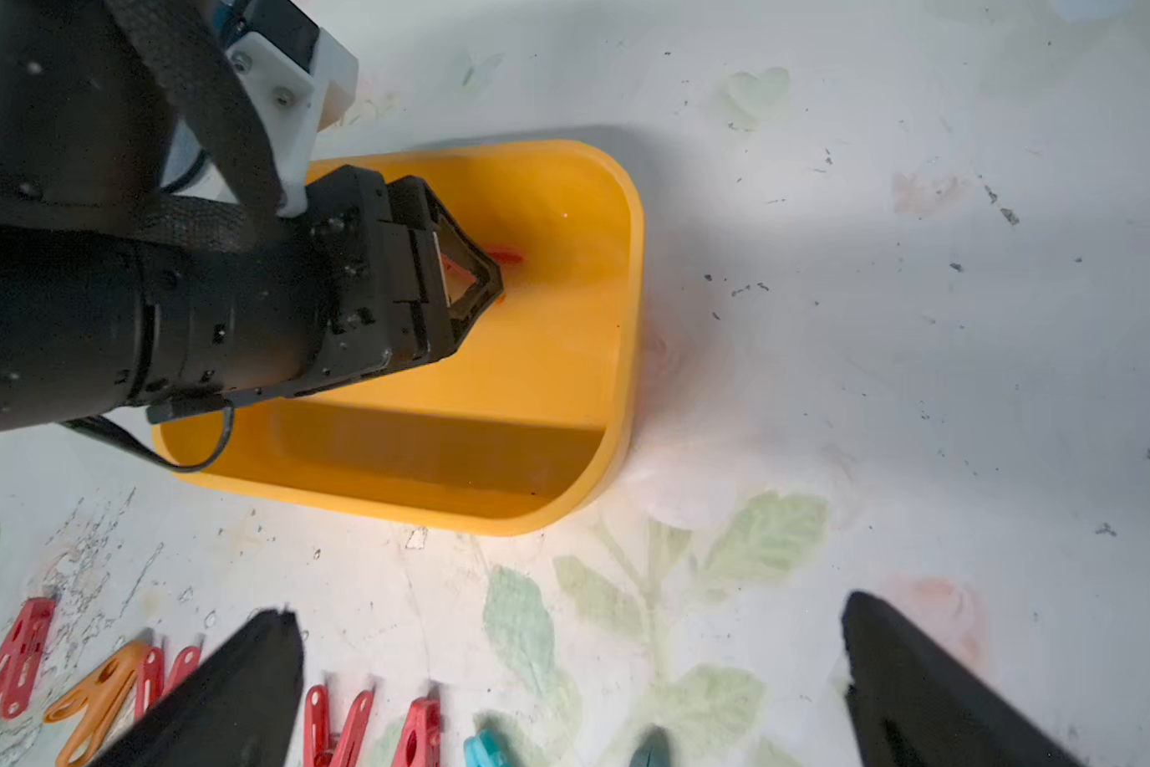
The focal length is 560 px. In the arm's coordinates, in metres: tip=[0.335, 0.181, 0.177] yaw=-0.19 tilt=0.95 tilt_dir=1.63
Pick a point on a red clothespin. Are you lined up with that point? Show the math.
Red clothespin: pixel (9, 678)
Going straight down, the gripper lands at: (684, 612)
Offset right in the image ≈ -0.389 m
Offset up in the image ≈ -0.039 m
Image right, in the arm's axes = (cos(yaw), sin(yaw)) = (cos(-0.19), sin(-0.19)) = (0.982, -0.189)
Image up, in the arm's axes = (-sin(yaw), cos(yaw)) = (0.189, 0.982)
Move = offset right * image right + offset up * image up = -0.389 * (0.982, -0.189) + (-0.039) * (0.189, 0.982) = (-0.389, 0.035) m
Target = tip + move = (0.335, 0.181) + (-0.389, 0.035) = (-0.054, 0.216) m
Distance to move = sqrt((-0.389)^2 + 0.035^2) = 0.391 m
Lined up (within 0.02 m)? 0.391 >= 0.02, so no
